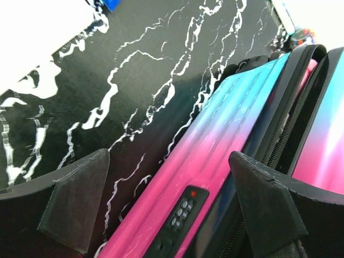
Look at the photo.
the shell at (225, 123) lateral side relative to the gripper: right
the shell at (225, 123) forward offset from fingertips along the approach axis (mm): 66
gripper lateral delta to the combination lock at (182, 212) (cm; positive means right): 1.0
